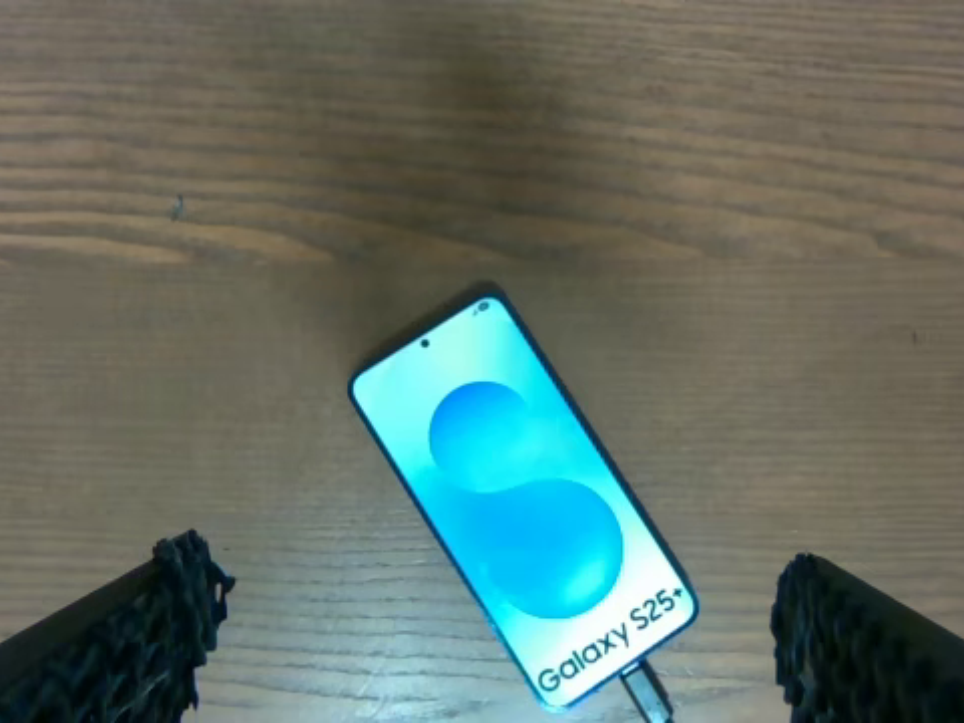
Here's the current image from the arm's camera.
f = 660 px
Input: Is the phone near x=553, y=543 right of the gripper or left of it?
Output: right
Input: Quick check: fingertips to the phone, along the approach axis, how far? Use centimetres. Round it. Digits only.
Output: 13
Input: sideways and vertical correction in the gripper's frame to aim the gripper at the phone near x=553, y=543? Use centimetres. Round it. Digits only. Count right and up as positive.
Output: (2, -11)
